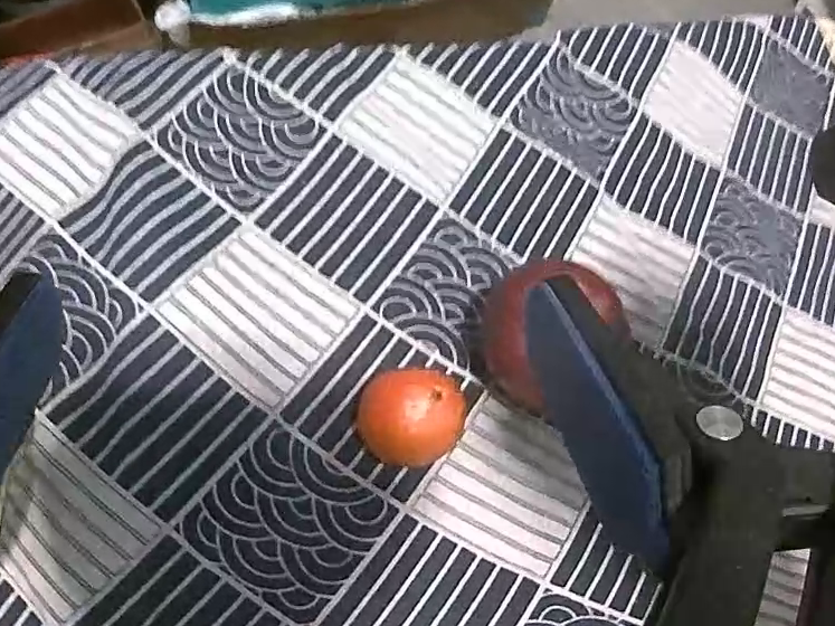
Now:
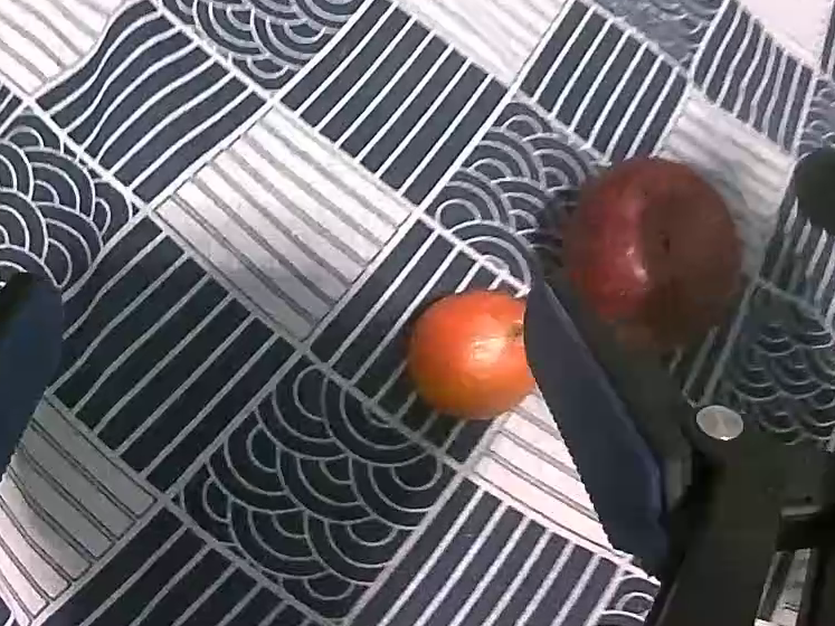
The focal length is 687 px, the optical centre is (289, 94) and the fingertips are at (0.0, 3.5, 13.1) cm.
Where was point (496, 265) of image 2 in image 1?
[429, 348]
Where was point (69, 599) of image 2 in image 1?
[92, 607]
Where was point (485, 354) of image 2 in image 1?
[421, 414]
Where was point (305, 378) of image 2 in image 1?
[276, 437]
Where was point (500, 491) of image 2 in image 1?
[435, 525]
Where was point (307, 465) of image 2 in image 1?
[279, 504]
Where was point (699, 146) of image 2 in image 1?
[608, 245]
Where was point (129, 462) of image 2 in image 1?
[139, 499]
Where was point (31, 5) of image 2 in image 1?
[49, 142]
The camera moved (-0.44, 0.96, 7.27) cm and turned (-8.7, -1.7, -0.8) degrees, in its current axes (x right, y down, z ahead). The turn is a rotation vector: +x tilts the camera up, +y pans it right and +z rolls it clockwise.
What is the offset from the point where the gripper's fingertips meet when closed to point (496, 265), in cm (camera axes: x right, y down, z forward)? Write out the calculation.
Match in image 1: (429, 348)
Lens distortion: significant, but it mostly cancels in the depth
Corrected for the turn = (429, 348) rotated by (8.7, 1.7, 0.8) degrees = (441, 238)
Parallax in x = 441 - 496 = -55 px
Pixels from centre = 441 - 289 = 152 px
Depth = (focal length * move right - pixels from centre * move ahead) / parallax = (687 * (-0.44) - 152 * 7.27) / (-55) = (-302.28 - 1105.04) / (-55) = -1407.32 / (-55) = 25.6 cm
Right of the camera: about 8.2 cm
Down from the camera: about 6.7 cm
Offset = (right, down, depth) - fingertips = (8.2, 6.7, 25.6) - (0.0, 3.5, 13.1) = (8.2, 3.2, 12.5) cm
If I closed now, would that point be between the fingertips? no
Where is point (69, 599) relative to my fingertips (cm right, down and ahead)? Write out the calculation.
Match in image 1: (92, 607)
Lens distortion: too large to triangulate
Depth: about 16.3 cm
Right of the camera: about -6.8 cm
Down from the camera: about 15.7 cm
Offset = (right, down, depth) - fingertips = (-6.8, 15.7, 16.3) - (0.0, 3.5, 13.1) = (-6.8, 12.2, 3.2) cm
If I closed now, would that point be between the fingertips? no
